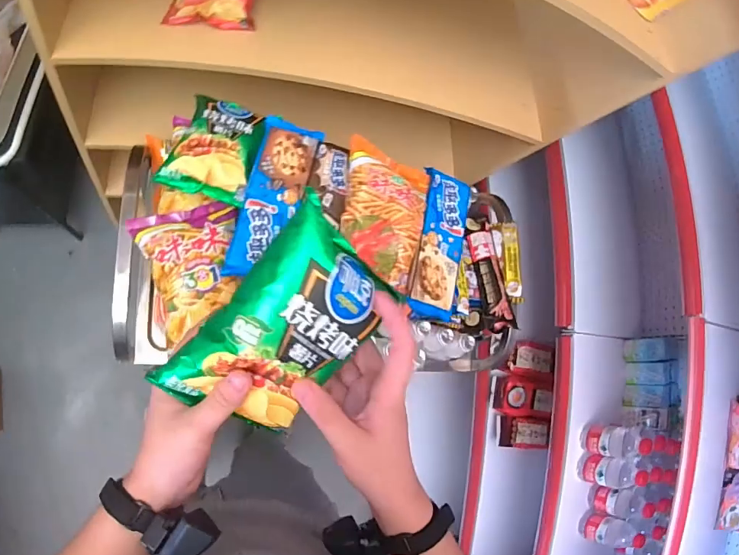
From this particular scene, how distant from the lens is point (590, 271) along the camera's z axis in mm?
979

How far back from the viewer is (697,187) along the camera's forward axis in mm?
687

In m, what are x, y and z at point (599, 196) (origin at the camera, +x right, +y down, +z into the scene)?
(0.562, -0.207, 1.037)

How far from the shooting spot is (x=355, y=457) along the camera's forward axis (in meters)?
0.34

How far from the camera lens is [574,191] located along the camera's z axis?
1.01 meters

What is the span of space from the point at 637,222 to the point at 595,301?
28.6cm

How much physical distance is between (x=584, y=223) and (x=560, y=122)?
300 mm

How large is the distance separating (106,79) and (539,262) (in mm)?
1147

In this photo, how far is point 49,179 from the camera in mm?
965

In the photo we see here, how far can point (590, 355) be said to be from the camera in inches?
36.93

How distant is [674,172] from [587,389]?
485 millimetres

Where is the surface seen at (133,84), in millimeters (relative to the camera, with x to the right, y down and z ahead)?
(-468, -417, 832)

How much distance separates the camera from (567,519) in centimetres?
87.1

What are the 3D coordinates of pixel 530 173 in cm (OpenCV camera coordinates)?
(44.5, -28.9, 121.7)

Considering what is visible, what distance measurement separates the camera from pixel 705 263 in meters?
0.67

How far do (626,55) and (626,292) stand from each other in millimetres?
561

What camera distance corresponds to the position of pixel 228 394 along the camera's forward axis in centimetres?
32.3

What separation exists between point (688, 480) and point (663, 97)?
67.7 cm
